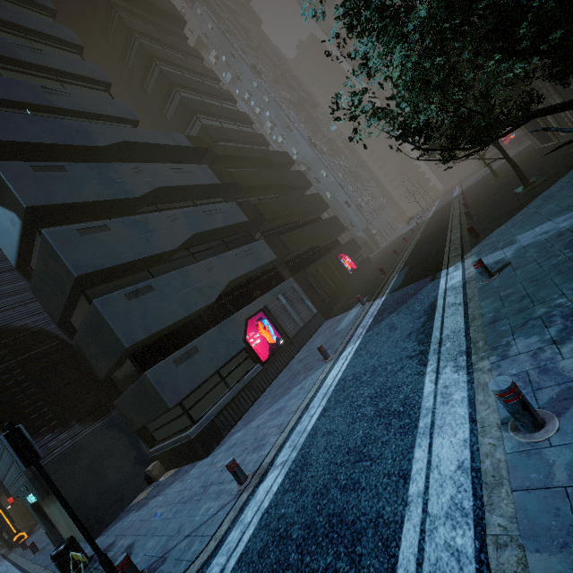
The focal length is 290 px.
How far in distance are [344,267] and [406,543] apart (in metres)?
22.5

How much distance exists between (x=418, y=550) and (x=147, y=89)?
34.2m

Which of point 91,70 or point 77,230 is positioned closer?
point 77,230

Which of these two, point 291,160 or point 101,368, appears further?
point 291,160

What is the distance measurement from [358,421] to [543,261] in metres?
5.06

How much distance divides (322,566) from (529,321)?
451cm

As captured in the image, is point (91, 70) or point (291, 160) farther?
point (291, 160)

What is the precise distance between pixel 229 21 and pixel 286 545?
80.7m

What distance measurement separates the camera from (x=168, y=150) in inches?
682

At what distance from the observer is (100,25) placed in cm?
2572

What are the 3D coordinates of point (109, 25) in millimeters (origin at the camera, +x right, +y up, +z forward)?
(-15960, 23556, 25859)

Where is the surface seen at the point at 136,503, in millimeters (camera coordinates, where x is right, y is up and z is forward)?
(-5353, -7750, 10227)

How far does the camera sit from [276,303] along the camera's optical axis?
15.7m

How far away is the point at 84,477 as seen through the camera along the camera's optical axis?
33.7 ft

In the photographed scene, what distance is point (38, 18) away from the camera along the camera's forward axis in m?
16.7

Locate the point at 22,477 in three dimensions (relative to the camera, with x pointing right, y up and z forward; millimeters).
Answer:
(-9829, -7125, 10680)

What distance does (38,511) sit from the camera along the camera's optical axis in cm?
1255

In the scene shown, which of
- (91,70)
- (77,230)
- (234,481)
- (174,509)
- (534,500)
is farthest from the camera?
(91,70)

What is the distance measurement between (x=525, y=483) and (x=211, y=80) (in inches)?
1499

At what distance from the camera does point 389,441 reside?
4.33 metres

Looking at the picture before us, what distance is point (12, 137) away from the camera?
10820 mm

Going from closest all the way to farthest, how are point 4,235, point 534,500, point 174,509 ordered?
point 534,500
point 174,509
point 4,235

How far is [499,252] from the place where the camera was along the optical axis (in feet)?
27.0
